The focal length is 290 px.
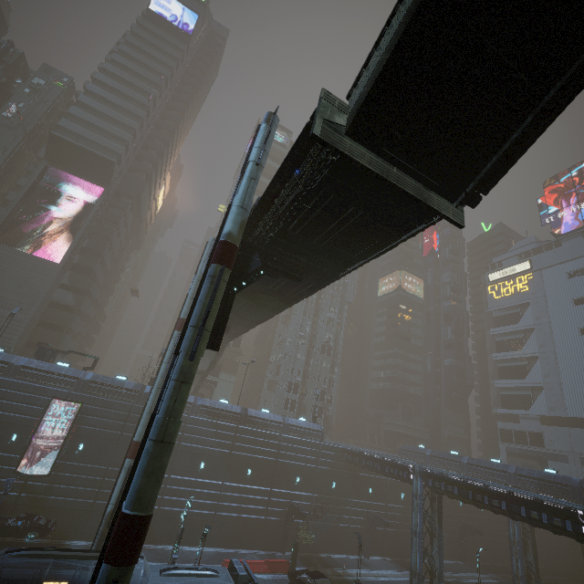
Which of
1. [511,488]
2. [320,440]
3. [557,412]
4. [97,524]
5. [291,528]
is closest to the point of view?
[511,488]

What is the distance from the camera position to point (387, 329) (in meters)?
77.1

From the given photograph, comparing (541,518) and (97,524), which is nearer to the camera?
(541,518)

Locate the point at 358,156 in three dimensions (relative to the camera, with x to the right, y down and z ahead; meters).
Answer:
(1.76, -3.61, 7.79)

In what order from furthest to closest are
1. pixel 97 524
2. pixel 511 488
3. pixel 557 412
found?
pixel 557 412
pixel 97 524
pixel 511 488

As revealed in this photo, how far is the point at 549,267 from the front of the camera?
6262cm

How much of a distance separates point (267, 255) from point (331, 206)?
4237 millimetres

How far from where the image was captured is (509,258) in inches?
2808

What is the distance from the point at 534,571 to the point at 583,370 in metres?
36.4

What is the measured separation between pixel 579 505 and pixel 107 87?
255ft

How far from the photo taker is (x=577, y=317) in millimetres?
55406

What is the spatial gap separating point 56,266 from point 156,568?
38.7 m

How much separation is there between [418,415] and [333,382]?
23.6 m

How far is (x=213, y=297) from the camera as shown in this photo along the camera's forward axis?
9.90 metres

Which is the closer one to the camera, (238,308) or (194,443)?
(238,308)

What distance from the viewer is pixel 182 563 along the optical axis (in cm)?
2675

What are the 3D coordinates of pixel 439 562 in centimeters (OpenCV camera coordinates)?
(1380, 2534, 2734)

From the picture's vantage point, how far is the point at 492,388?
67.3 metres

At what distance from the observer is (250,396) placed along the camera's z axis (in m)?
67.3

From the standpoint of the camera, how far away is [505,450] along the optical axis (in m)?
58.2

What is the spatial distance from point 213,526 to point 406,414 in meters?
48.3

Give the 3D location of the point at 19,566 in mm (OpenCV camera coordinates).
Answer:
(-20128, 20263, 21578)

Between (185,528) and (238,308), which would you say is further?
(185,528)
